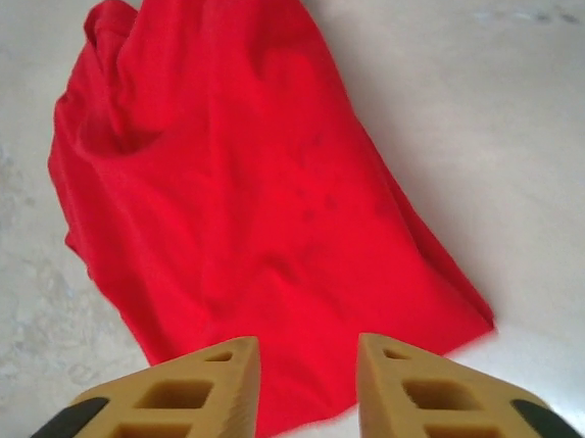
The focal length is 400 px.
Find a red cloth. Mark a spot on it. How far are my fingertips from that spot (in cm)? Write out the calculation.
Where the fingertips would meet: at (309, 353), depth ≈ 9.4 cm
Red cloth: at (233, 205), depth ≈ 22.1 cm
Ahead = object depth − fingertip depth = 22.1 − 9.4 = 12.7 cm
Right of the fingertips ≈ -4.1 cm
Down from the fingertips ≈ -3.6 cm
Total distance = √(ahead² + right² + down²) = √(12.7² + (-4.1)² + (-3.6)²) = 13.8 cm
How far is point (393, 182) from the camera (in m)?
0.203
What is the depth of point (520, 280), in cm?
18.2
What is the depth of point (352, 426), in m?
0.232
